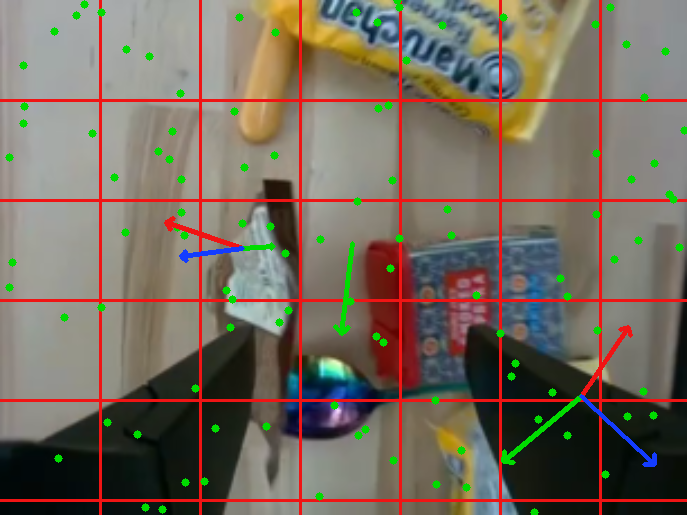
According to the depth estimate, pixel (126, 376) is 0.217 metres from the camera.
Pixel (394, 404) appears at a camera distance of 0.250 metres.
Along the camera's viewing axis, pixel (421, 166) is 0.244 metres out.
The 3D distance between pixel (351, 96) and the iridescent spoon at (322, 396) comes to 0.149 metres.
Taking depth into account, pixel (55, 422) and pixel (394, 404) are 0.168 metres apart.
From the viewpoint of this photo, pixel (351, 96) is 0.232 metres away.
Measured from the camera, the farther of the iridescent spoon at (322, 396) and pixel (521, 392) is the iridescent spoon at (322, 396).
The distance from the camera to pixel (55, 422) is 0.211 metres.
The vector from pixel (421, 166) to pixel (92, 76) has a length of 0.163 metres.
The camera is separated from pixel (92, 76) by 0.204 metres.
